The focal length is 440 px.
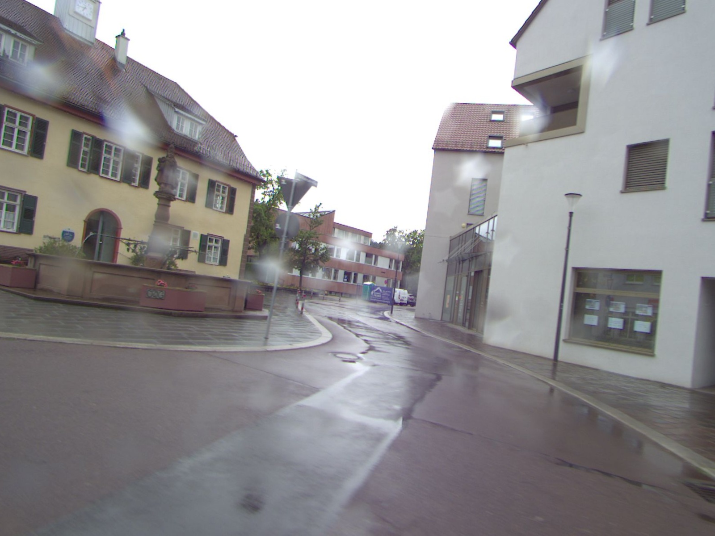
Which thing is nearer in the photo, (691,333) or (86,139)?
(691,333)

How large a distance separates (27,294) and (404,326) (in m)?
14.0

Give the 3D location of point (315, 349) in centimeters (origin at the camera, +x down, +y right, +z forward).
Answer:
(168, -89, 947)

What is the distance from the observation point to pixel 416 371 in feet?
92.8

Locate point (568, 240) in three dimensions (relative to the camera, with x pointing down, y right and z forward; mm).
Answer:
(-847, 6818, 13974)

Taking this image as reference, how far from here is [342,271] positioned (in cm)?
6451

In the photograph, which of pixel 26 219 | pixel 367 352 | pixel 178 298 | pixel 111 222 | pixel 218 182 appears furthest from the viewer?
pixel 218 182

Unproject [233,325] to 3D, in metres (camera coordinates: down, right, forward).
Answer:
(1.39, -3.06, 11.07)

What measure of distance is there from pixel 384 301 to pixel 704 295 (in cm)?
4091

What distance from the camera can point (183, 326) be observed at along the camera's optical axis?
32.3 ft

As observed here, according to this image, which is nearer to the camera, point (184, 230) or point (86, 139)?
point (86, 139)

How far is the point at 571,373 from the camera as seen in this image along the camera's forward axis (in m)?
13.4

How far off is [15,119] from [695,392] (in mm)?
27782

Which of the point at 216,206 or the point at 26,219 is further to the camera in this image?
the point at 216,206

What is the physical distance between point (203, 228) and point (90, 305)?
15635 mm

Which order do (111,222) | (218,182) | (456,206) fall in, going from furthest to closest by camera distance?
1. (456,206)
2. (218,182)
3. (111,222)

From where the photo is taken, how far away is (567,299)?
13.8 meters

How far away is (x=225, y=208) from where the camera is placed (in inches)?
1058

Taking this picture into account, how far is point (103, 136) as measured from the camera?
20912 mm

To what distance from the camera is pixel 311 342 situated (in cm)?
1030

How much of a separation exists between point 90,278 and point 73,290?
0.46 metres

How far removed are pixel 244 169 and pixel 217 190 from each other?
11.6 feet

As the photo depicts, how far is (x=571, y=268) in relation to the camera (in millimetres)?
13832
